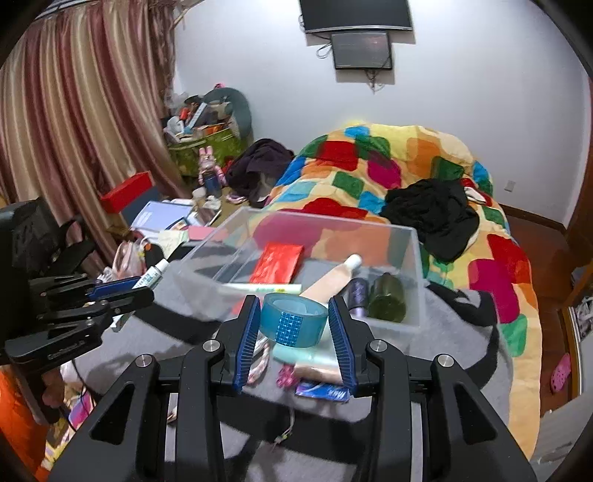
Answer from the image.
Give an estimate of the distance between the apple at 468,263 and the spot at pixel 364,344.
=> I'd need a view that shows the apple, and this one doesn't.
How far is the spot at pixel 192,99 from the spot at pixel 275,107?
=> Around 77.9 cm, point to point.
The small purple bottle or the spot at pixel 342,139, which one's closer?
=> The small purple bottle is the nearer one.
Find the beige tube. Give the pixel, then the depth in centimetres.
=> 330,278, 29.1 cm
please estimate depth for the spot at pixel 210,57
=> About 139.6 cm from the camera.
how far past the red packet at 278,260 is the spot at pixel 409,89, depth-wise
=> About 81.3 cm.
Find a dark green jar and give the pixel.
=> 386,297
